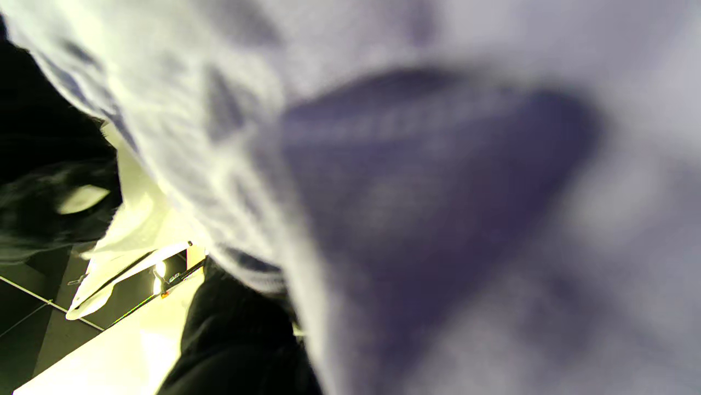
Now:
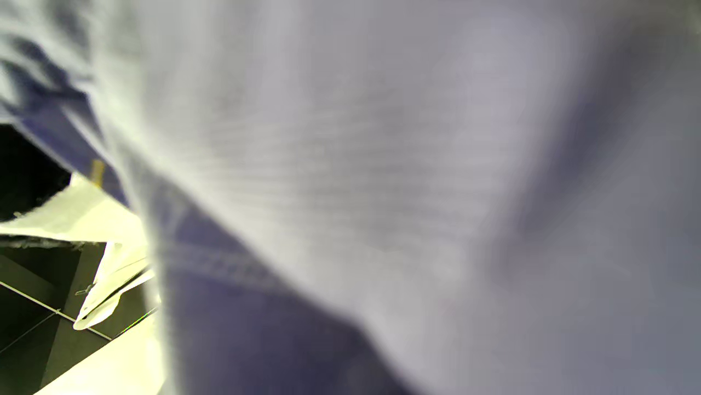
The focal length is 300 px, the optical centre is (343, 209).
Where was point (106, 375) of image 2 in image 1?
[99, 365]
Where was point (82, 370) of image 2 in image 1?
[75, 360]
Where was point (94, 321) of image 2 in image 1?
[86, 312]
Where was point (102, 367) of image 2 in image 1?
[95, 357]
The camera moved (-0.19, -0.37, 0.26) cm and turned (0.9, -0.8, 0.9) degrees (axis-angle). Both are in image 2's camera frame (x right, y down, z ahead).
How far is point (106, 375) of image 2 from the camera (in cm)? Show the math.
Same point in image 1: (99, 365)
Lens distortion: small
Corrected for the turn = (99, 365) rotated by (-0.9, 0.8, -0.9) degrees = (106, 373)
Parallax in y = 373 - 375 = -2 px, too small to triangulate
Depth by eye ≈ 83.7 cm
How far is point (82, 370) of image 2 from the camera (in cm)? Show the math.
Same point in image 1: (75, 360)
Lens distortion: small
Corrected for the turn = (75, 360) rotated by (-0.9, 0.8, -0.9) degrees = (83, 368)
Parallax in y = 368 - 370 = -2 px, too small to triangulate
Depth by eye ≈ 87.3 cm
